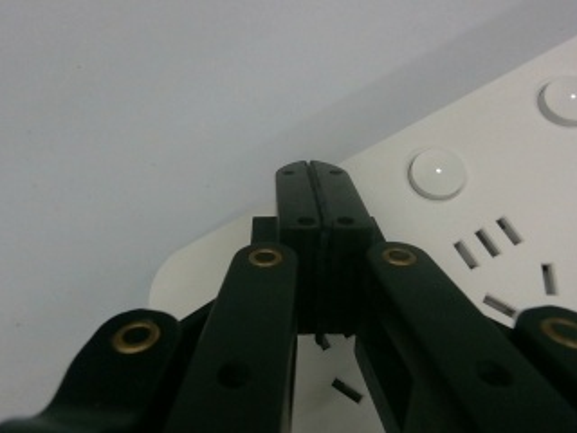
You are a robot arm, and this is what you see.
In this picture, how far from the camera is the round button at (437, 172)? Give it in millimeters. 108 mm
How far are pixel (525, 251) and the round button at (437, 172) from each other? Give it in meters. 0.030 m
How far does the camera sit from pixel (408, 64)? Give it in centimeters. 16.0 cm
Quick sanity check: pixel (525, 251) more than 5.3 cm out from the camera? yes
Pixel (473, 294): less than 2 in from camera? no
